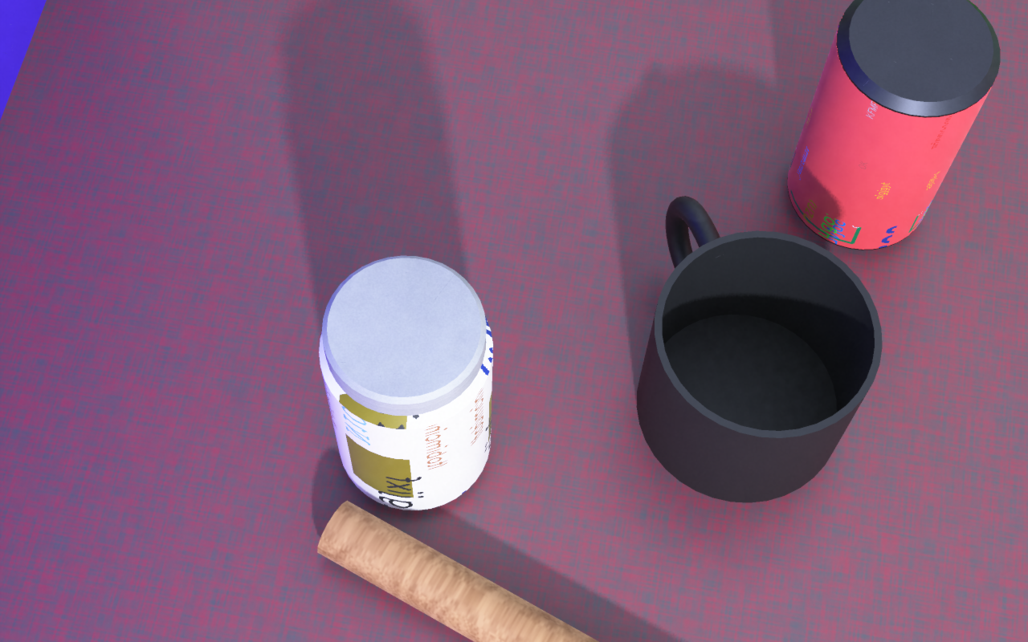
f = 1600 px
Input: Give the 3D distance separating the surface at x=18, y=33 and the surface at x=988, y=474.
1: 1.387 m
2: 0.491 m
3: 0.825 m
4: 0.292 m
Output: 2
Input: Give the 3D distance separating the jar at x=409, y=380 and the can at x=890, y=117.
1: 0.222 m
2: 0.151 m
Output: 1
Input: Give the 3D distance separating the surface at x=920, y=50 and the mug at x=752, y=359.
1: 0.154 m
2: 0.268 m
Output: 1
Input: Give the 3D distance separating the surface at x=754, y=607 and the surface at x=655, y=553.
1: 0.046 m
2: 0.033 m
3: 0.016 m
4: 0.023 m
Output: 1
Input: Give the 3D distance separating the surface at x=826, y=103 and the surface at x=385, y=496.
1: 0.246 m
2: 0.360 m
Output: 1
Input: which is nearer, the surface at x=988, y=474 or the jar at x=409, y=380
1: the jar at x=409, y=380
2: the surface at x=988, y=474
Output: 1
